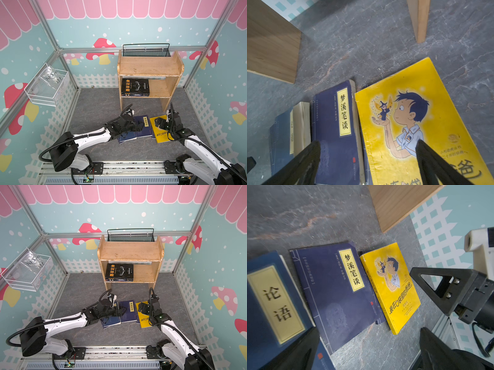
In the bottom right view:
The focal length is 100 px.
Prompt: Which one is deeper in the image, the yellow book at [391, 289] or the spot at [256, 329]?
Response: The farther one is the yellow book at [391, 289].

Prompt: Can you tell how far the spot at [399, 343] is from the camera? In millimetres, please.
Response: 299 millimetres, roughly.

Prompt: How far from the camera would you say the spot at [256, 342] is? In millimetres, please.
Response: It's roughly 121 millimetres from the lens.

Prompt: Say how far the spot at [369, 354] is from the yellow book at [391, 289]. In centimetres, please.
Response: Close to 15 centimetres.

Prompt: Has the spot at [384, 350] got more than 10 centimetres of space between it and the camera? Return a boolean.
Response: True

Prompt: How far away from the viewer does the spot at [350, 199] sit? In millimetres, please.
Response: Roughly 304 millimetres from the viewpoint.

